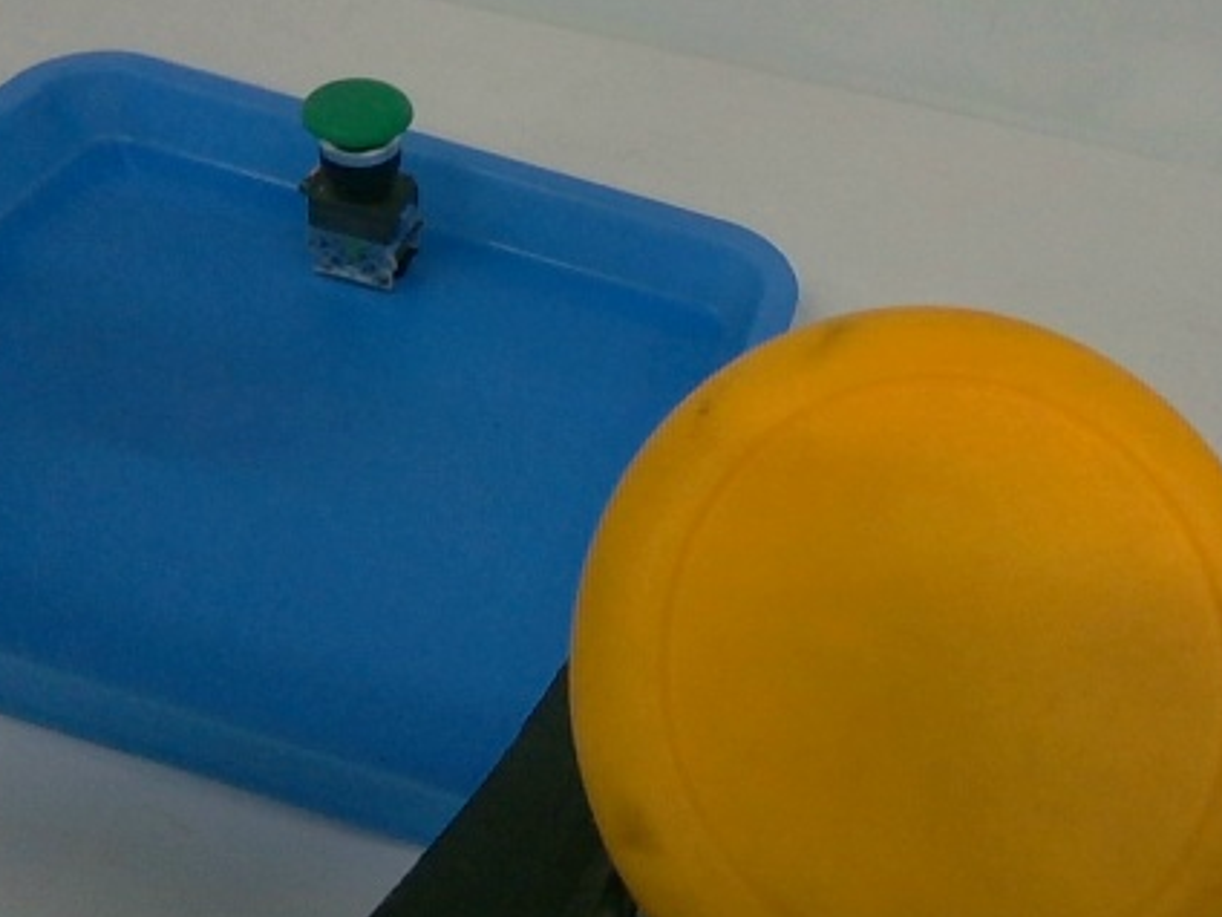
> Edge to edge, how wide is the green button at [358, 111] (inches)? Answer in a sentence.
To grasp the green button at [358, 111], the gripper must open about 1.4 in.
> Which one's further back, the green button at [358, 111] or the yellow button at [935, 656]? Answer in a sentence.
Ranking the green button at [358, 111] and the yellow button at [935, 656] by depth, the farther comes out as the green button.
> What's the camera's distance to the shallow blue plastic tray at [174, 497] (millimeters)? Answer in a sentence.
The camera sees the shallow blue plastic tray at [174, 497] at a depth of 358 mm.
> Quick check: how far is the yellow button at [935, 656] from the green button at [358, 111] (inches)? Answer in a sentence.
distance from the yellow button at [935, 656] to the green button at [358, 111] is roughly 14.7 in
